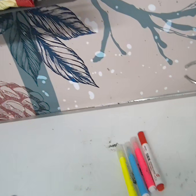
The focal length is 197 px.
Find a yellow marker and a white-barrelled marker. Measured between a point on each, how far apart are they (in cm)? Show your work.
Yellow marker: at (126, 177), depth ~ 40.6 cm
White-barrelled marker: at (152, 165), depth ~ 41.4 cm
Gap across the image ~ 5.9 cm
Depth gap = 41.4 - 40.6 = 0.8 cm
Distance = sqrt(gap across the image**2 + depth gap**2) = sqrt(5.9**2 + 0.8**2) = 6.0 cm
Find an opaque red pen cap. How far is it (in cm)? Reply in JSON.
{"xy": [141, 137], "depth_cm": 48.1}
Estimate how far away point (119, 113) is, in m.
0.58
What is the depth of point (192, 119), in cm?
52.5
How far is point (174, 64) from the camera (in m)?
0.59
